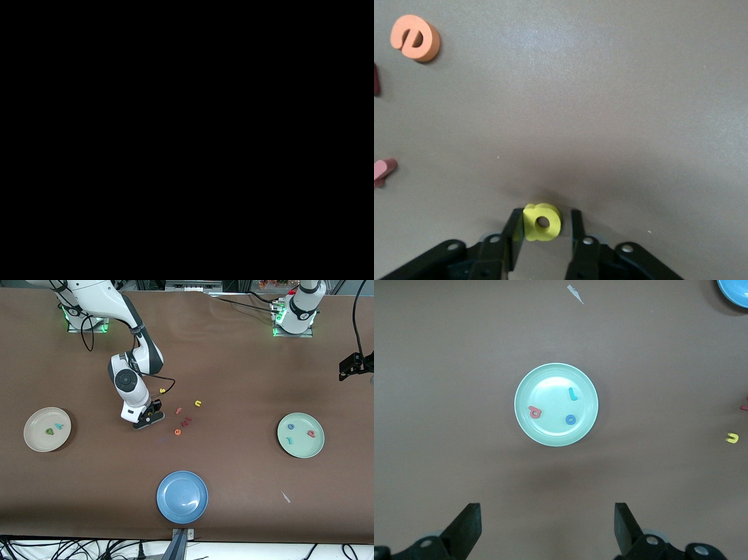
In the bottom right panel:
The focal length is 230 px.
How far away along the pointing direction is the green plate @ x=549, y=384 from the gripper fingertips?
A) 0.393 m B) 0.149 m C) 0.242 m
A
